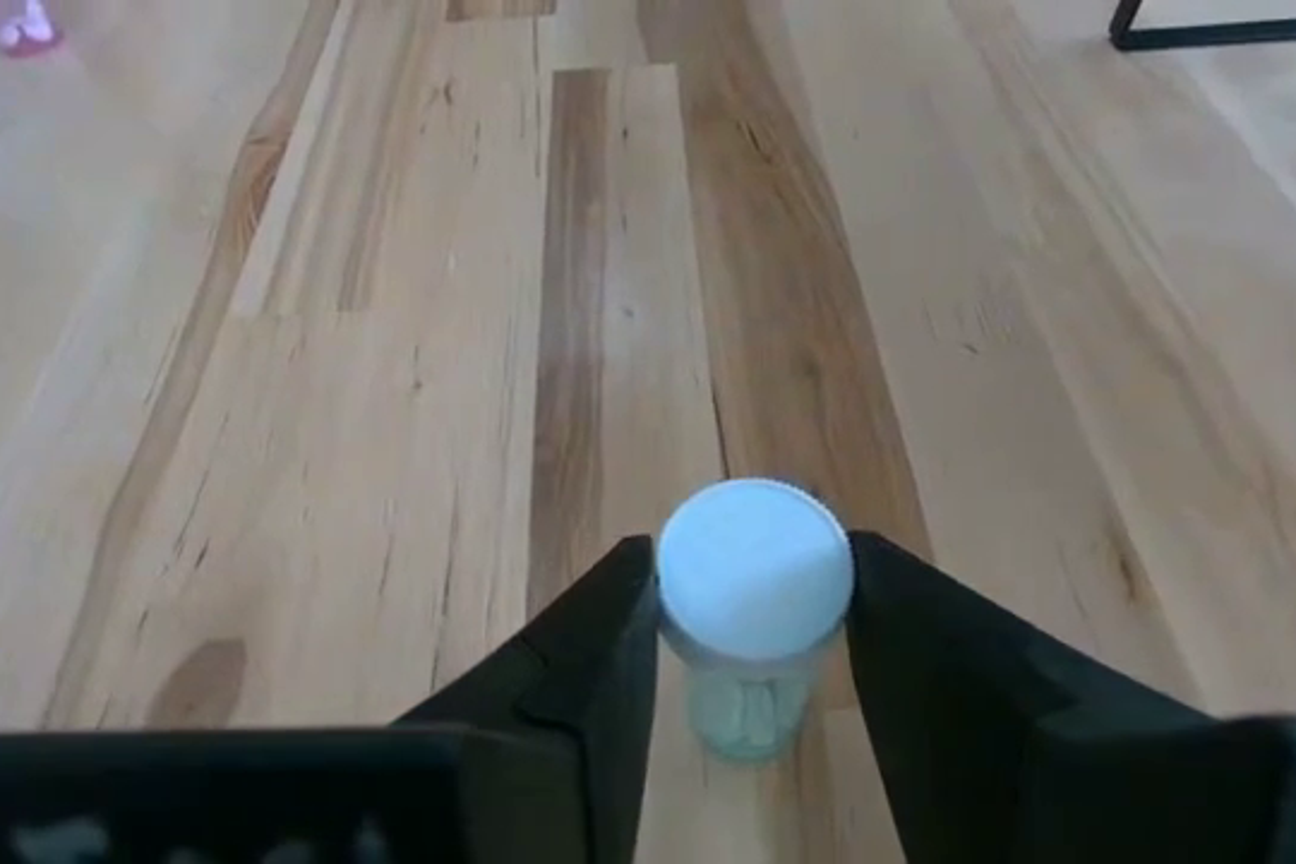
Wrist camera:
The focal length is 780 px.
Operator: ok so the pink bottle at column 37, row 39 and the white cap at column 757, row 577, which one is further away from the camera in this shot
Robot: The pink bottle is the farther one.
